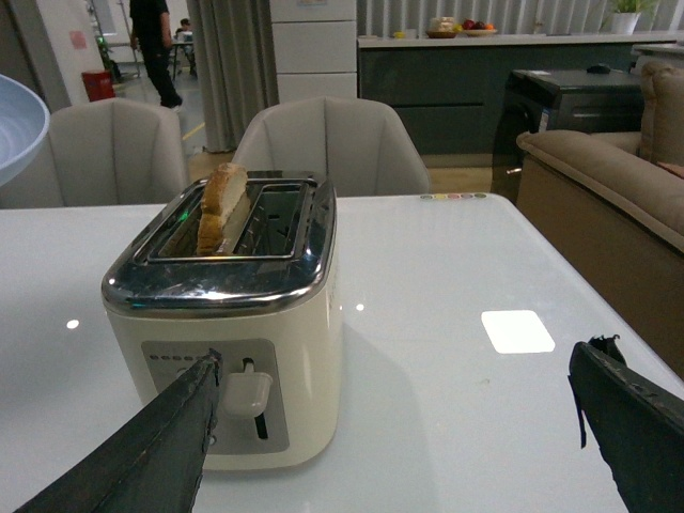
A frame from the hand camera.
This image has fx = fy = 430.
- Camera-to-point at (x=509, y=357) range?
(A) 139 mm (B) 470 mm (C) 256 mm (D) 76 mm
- B
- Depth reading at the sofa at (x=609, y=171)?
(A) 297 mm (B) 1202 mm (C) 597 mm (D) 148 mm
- B
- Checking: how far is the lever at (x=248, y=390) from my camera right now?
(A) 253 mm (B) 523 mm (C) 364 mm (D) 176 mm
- A
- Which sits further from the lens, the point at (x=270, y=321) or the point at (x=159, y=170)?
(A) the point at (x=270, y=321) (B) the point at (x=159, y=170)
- B
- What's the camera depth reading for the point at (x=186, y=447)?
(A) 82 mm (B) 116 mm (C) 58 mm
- A
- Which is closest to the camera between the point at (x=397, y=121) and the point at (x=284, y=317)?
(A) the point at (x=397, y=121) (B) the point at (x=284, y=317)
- B
